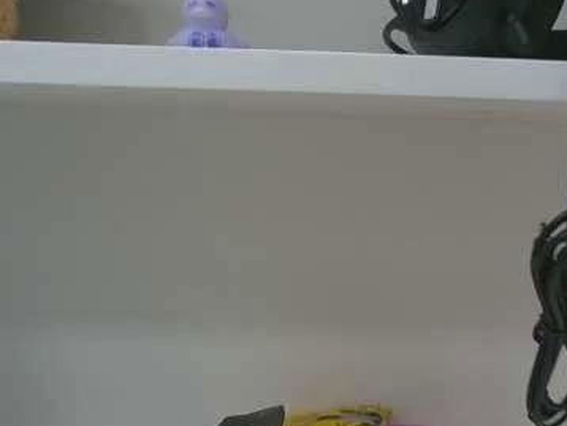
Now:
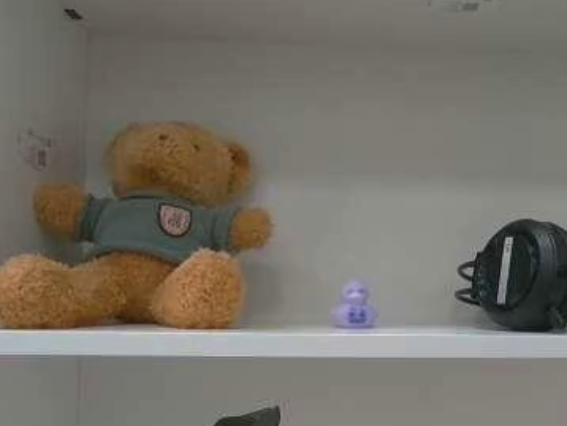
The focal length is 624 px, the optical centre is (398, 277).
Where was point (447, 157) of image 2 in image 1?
out of view
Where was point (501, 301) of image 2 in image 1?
[430, 16]
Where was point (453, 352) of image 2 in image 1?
[328, 85]
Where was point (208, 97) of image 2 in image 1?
out of view
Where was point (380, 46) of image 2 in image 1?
out of view
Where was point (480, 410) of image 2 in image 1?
[429, 221]
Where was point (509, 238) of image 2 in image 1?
out of view
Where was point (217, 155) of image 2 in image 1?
out of view
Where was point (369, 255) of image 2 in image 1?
out of view
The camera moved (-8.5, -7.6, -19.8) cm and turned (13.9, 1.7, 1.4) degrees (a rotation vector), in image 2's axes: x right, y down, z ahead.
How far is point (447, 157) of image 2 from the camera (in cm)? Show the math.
Match in image 1: out of view, so can't triangulate
Depth by eye ≈ 73.5 cm
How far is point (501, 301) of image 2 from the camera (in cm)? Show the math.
Match in image 1: (430, 16)
Lens distortion: small
Without the rotation = (430, 16) rotated by (-13.9, -1.7, -1.4) degrees = (406, 180)
Shift in y = 180 - 301 = -121 px
Pixels from centre = 180 - 277 = -97 px
Depth = (focal length × move down - pixels from centre × move ahead) / shift = (624 × (-7.6) - (-97) × (-19.8)) / (-121) = (-4742.4 - 1920.6) / (-121) = -6663 / (-121) = 55.1 cm
